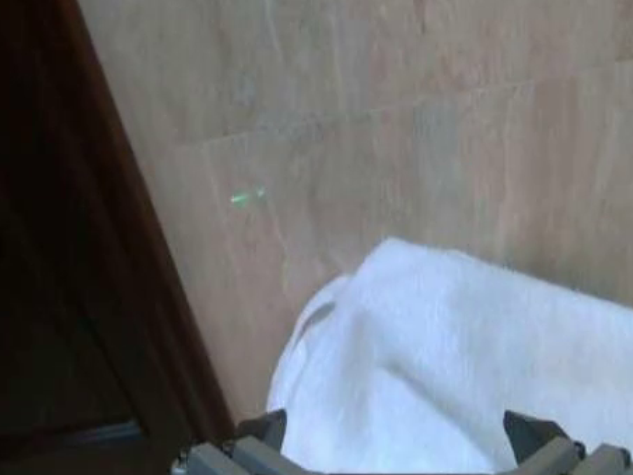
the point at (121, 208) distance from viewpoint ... 46.1 centimetres
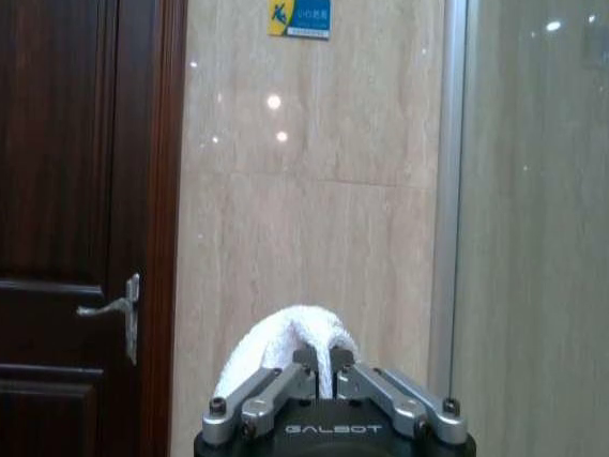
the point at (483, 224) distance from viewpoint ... 65.5 centimetres
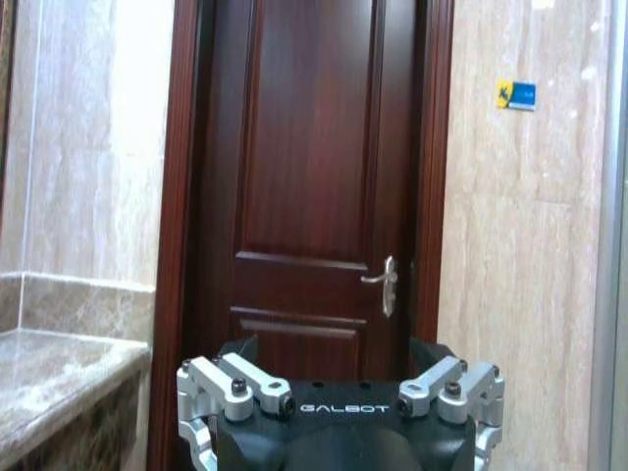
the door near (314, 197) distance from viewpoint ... 104.9 centimetres
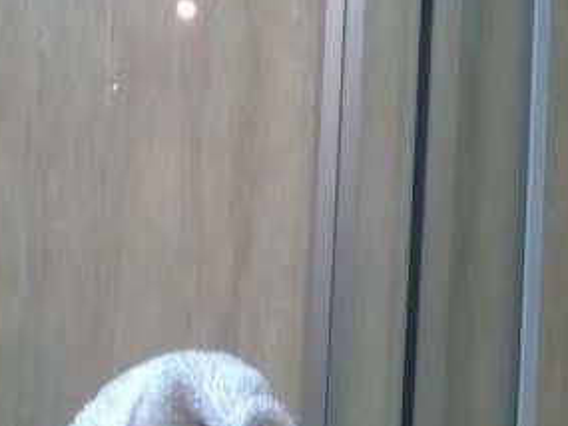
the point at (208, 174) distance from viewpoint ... 81.9 centimetres
